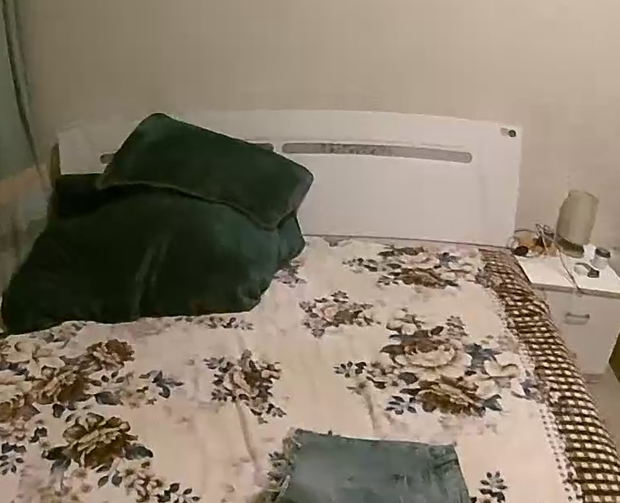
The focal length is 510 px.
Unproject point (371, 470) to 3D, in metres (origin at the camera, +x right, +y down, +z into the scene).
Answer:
(0.114, 0.391, 0.843)

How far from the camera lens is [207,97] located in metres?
1.959

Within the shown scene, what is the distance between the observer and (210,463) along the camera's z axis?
36.96 inches

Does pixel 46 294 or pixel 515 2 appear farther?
pixel 515 2

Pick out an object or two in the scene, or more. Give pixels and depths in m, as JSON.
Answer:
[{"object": "floral bedspread", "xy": [147, 478], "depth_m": 0.892}, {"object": "white nightstand", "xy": [577, 298], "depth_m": 1.790}, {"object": "blue jeans", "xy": [371, 489], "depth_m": 0.799}]

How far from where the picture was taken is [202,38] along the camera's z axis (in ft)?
6.099

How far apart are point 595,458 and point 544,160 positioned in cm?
136.4

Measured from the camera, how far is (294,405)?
111.0 centimetres

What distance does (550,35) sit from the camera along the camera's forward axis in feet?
5.674

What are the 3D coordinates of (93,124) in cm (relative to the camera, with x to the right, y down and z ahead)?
(-91.0, -59.2, 200.6)

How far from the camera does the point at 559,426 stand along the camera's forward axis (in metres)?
1.022

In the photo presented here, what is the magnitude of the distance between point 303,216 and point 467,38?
98.1cm

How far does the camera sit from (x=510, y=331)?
140.3 centimetres

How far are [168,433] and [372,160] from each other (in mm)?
1316

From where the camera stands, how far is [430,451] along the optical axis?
870 mm

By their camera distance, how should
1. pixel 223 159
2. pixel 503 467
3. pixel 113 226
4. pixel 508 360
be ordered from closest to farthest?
pixel 503 467 < pixel 508 360 < pixel 113 226 < pixel 223 159

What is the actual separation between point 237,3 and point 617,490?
197.7 centimetres

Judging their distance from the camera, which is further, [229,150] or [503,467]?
[229,150]
